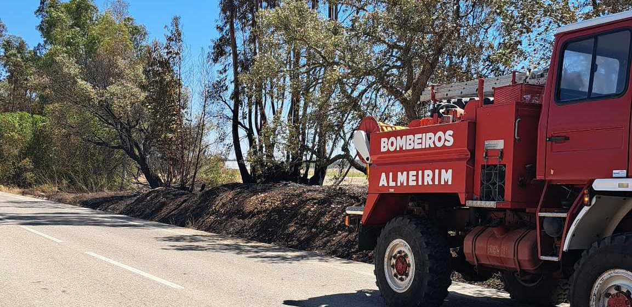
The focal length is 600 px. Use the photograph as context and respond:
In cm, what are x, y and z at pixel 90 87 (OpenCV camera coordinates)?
(-1134, -332, 3008)

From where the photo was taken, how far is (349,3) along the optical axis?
15.8 meters

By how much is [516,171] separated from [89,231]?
12633 millimetres

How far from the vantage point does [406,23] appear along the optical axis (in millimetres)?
13836

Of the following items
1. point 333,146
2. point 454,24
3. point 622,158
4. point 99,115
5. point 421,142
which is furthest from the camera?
point 99,115

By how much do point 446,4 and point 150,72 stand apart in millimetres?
15096

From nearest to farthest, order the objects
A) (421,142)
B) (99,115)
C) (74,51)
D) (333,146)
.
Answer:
(421,142)
(333,146)
(99,115)
(74,51)

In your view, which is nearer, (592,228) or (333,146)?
(592,228)

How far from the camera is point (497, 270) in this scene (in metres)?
7.52

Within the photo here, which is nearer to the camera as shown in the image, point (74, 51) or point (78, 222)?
point (78, 222)

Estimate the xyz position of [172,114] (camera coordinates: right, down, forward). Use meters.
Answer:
(-5.88, -1.61, 24.61)

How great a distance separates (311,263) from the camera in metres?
11.5

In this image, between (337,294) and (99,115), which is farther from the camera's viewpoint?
(99,115)

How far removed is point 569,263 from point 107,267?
7.27m

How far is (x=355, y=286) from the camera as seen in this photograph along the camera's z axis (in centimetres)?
902

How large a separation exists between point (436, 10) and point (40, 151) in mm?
33914

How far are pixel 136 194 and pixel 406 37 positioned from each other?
18123 millimetres

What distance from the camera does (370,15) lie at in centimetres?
1425

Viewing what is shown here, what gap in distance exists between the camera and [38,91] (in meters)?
33.0

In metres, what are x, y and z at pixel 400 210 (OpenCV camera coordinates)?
(1.16, 0.78, 8.19)

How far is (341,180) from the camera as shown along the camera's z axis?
62.5 feet

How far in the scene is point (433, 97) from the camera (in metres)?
8.23

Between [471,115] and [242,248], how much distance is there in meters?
7.98
